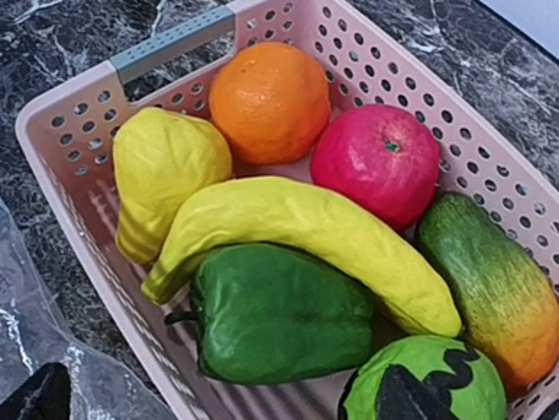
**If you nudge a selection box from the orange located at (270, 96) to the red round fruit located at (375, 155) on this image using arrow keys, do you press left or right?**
right

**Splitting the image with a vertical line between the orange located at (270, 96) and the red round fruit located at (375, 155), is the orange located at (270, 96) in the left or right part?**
left

